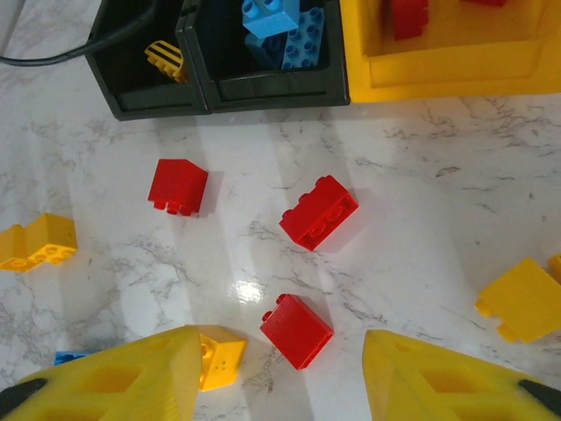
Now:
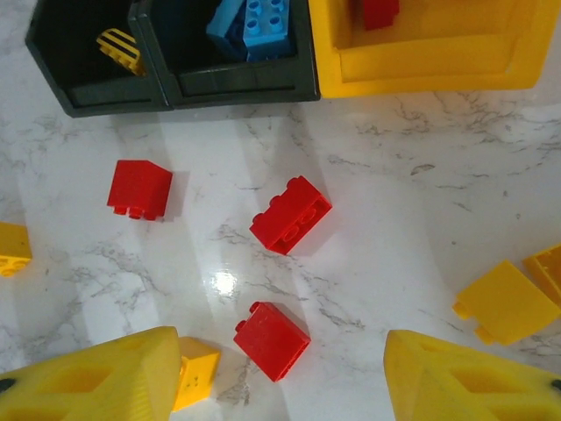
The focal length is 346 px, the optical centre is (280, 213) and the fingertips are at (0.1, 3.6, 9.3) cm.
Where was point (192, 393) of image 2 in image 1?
[220, 376]
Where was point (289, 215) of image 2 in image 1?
[316, 211]
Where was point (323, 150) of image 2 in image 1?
[351, 152]
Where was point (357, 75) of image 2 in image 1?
[385, 81]
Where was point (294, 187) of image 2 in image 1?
[323, 185]
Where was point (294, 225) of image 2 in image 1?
[321, 221]
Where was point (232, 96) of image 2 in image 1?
[267, 101]
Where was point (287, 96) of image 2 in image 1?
[318, 101]
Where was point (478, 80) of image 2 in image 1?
[504, 85]
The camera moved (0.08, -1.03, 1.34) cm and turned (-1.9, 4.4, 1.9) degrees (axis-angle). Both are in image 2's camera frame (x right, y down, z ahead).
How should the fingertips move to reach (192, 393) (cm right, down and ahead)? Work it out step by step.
In image 1: (220, 376)
Lens distortion: small
Without the rotation = (220, 376) rotated by (1.9, -4.4, -1.9) degrees = (199, 367)
Disparity in y = 367 - 393 = -26 px
Pixels from centre = 367 - 213 = 154 px
Depth = (focal length · move down - pixels from centre · move ahead) / disparity = (346 · (-1.03) - 154 · 1.34) / (-26) = (-356.38 - 206.36) / (-26) = -562.74 / (-26) = 21.6 cm
Right of the camera = (x - centre x) · depth / focal length = (192 - 280) · 21.6 / 346 = -5.5 cm
Down from the camera = (y - centre y) · depth / focal length = (393 - 213) · 21.6 / 346 = 11.2 cm
From the fingertips = (right, down, depth) - fingertips = (-5.5, 11.2, 21.6) - (0.1, 3.6, 9.3) = (-5.6, 7.6, 12.3) cm
Would closing now pinch that exact spot? no
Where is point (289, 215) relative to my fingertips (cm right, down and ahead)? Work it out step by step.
In image 1: (316, 211)
Lens distortion: small
Without the rotation = (316, 211) rotated by (1.9, -4.4, -1.9) degrees = (289, 199)
Disparity in y = 199 - 215 = -16 px
Pixels from centre = 199 - 213 = -14 px
Depth = (focal length · move down - pixels from centre · move ahead) / disparity = (346 · (-1.03) - (-14) · 1.34) / (-16) = (-356.38 - (-18.76)) / (-16) = -337.62 / (-16) = 21.1 cm
Right of the camera = (x - centre x) · depth / focal length = (289 - 280) · 21.1 / 346 = 0.5 cm
Down from the camera = (y - centre y) · depth / focal length = (215 - 213) · 21.1 / 346 = 0.1 cm
From the fingertips = (right, down, depth) - fingertips = (0.5, 0.1, 21.1) - (0.1, 3.6, 9.3) = (0.4, -3.5, 11.8) cm
Would closing now pinch that exact spot? no
